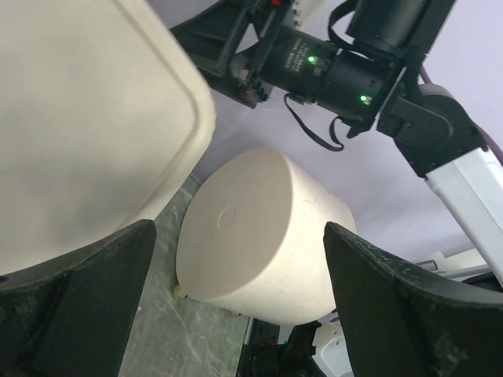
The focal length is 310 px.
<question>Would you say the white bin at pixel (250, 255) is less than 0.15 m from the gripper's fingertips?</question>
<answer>no</answer>
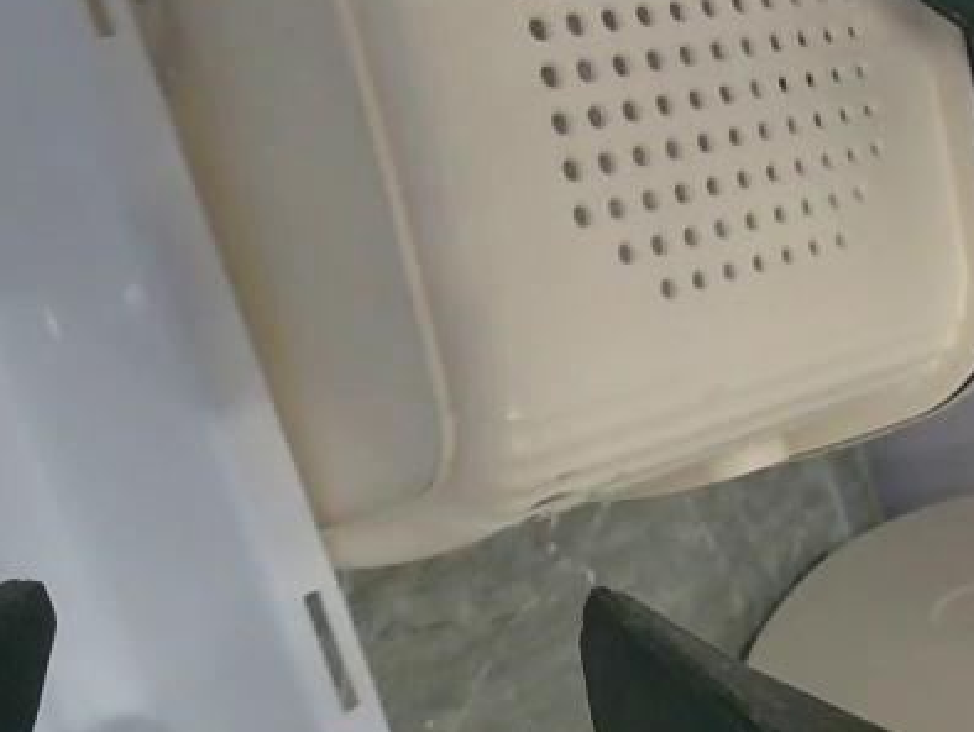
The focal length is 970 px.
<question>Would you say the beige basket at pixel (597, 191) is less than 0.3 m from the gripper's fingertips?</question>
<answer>yes</answer>
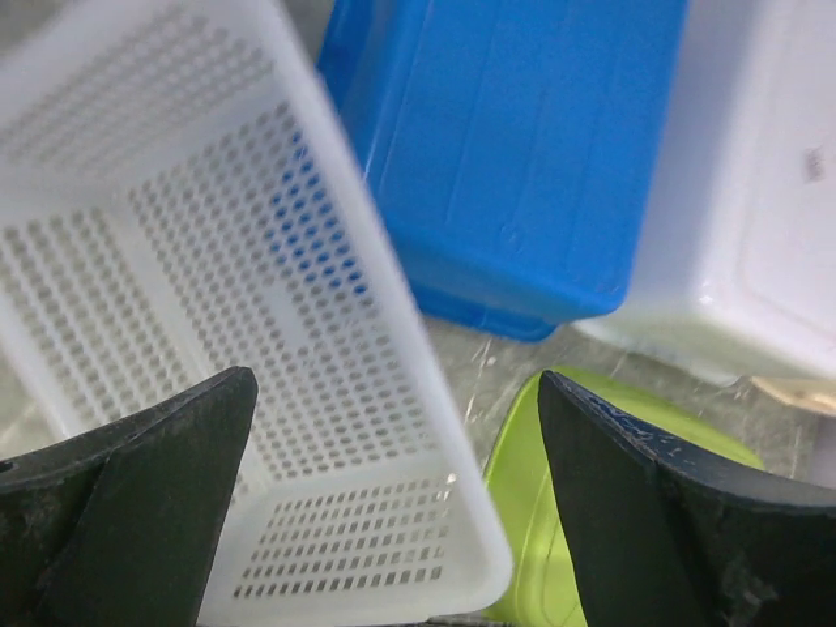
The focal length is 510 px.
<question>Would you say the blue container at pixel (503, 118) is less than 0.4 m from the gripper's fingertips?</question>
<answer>yes</answer>
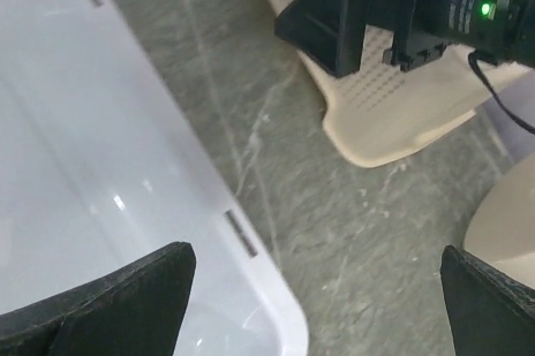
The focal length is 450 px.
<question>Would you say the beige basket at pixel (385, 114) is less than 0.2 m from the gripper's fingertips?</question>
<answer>no</answer>
